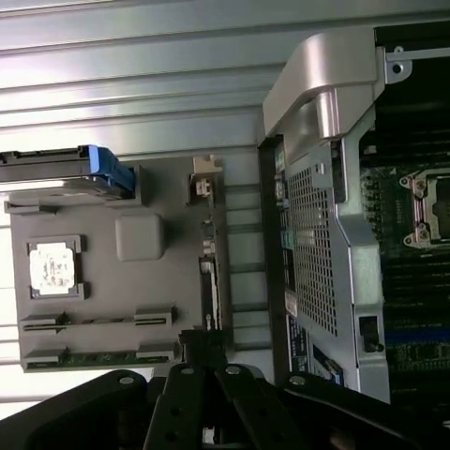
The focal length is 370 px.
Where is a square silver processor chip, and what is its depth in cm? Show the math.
Pixel: (51, 260)
Endpoints: (51, 242), (54, 295)
Apparent size = √((54 − 51)² + (295 − 242)²) = 53 px
True size ≈ 5.1 cm
Depth = focal length × true size / apparent size = 370 × 5.1 / 53 = 35.6 cm
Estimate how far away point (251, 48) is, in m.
0.367
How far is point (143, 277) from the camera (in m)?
0.366
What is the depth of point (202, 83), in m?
0.371
